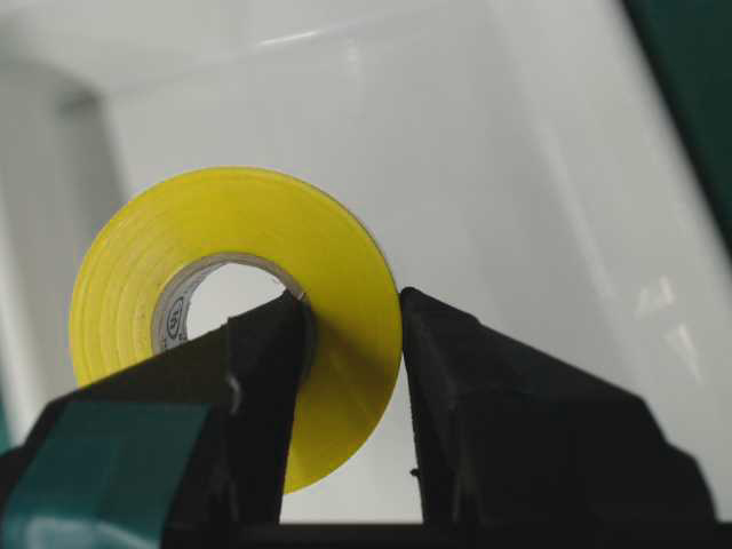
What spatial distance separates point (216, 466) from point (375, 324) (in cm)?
6.5

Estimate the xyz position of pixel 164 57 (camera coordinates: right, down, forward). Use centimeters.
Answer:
(-7.4, -8.6, 27.9)

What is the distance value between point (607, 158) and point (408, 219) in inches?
2.93

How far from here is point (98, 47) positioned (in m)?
0.267

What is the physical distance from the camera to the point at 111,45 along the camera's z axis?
0.879ft

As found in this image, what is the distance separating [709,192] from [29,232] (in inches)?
9.71

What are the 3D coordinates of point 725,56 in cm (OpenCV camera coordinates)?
(14.9, -9.3, 30.3)

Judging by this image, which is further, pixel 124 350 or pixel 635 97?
pixel 635 97

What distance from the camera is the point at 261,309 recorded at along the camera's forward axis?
0.443 feet

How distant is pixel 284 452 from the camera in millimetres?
135

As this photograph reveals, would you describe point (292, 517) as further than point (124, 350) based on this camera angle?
Yes

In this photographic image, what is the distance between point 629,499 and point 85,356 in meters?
0.115

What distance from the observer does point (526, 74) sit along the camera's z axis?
291mm

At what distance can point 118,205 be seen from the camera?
0.884ft

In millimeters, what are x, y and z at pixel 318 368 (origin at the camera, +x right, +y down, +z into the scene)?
(-9, 17, 149)

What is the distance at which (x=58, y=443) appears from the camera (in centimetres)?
7.9

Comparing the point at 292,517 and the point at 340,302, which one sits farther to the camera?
the point at 292,517

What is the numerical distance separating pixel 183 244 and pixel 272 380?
4.9 centimetres

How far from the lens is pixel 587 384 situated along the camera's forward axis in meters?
0.095

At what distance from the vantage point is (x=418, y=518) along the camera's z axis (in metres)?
0.251

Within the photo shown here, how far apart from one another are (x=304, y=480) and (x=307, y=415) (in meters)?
0.013

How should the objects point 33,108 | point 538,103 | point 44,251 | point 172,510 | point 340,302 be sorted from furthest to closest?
point 538,103, point 33,108, point 44,251, point 340,302, point 172,510

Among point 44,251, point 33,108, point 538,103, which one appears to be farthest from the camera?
point 538,103
